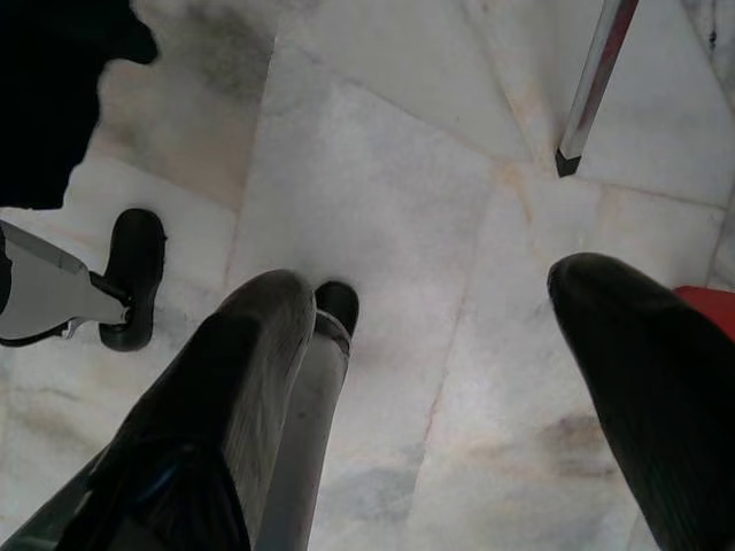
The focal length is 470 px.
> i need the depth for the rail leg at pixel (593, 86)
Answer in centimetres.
The camera is separated from the rail leg at pixel (593, 86) by 48.0cm.
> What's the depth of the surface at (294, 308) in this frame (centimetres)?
The surface at (294, 308) sits 9.3cm from the camera.
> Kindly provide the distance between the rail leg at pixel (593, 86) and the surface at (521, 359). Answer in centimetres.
A straight line from the rail leg at pixel (593, 86) to the surface at (521, 359) would be 35.7cm long.
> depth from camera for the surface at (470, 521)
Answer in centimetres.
The distance between the lens and the surface at (470, 521) is 67.4cm.
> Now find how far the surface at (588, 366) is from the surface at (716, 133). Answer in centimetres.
Measured point to point, the surface at (716, 133) and the surface at (588, 366) are 70.0cm apart.
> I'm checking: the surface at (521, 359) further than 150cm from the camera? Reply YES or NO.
NO
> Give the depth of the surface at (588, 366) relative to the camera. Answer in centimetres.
The camera depth at the surface at (588, 366) is 8.7cm.
